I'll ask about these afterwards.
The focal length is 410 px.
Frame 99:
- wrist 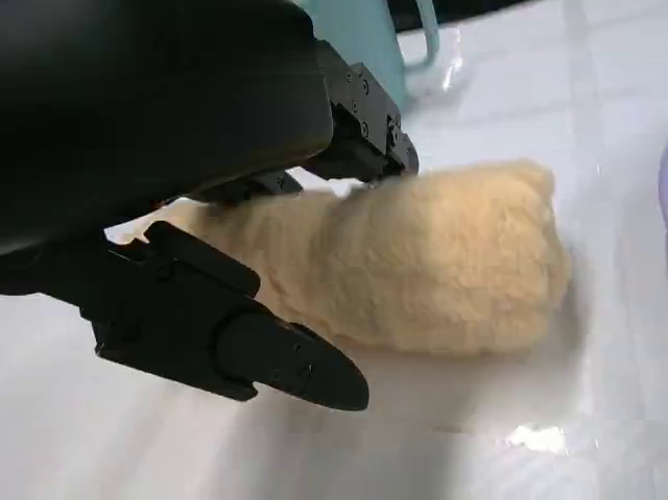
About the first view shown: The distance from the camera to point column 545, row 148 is 21.1 cm.
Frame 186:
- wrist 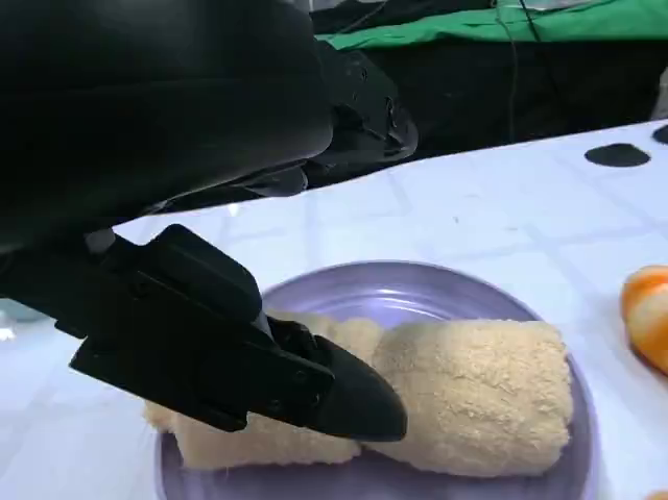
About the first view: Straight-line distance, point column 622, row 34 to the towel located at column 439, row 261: 24.6 cm.
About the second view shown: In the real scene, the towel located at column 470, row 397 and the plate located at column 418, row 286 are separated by 12.6 cm, point to point.
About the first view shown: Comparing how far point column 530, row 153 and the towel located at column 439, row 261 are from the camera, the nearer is the towel located at column 439, row 261.
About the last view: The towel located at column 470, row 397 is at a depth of 14.9 cm.
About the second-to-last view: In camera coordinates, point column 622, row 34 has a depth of 25.7 cm.
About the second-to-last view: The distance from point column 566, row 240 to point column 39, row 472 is 27.3 cm.
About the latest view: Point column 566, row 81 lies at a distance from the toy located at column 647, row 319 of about 62.6 cm.
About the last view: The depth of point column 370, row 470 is 18.2 cm.
